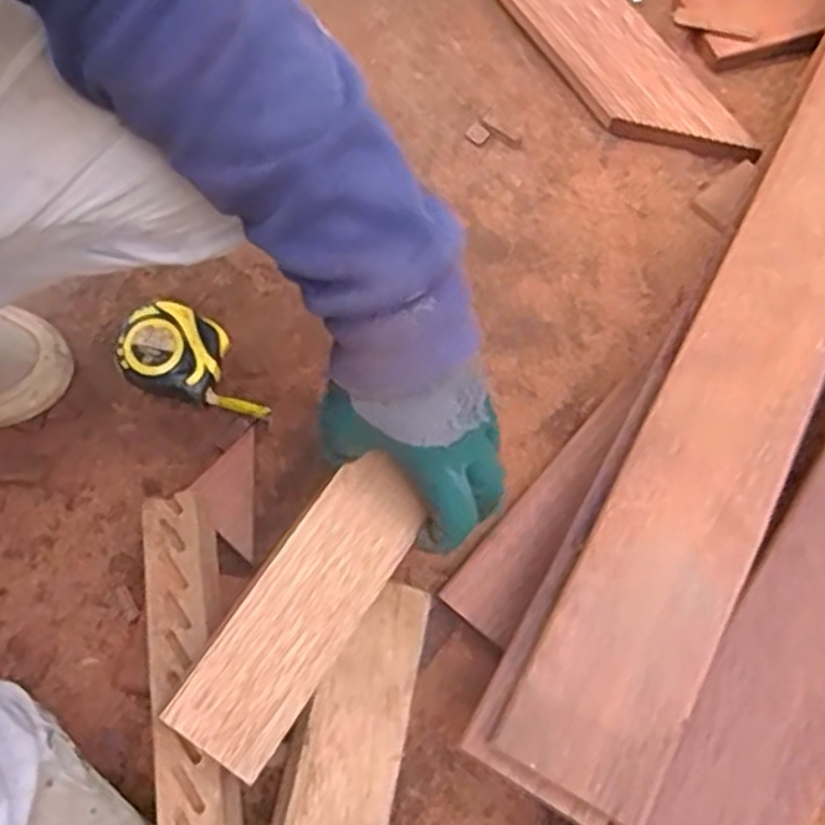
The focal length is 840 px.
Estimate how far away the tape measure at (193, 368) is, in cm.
64.9
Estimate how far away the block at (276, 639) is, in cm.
47.6
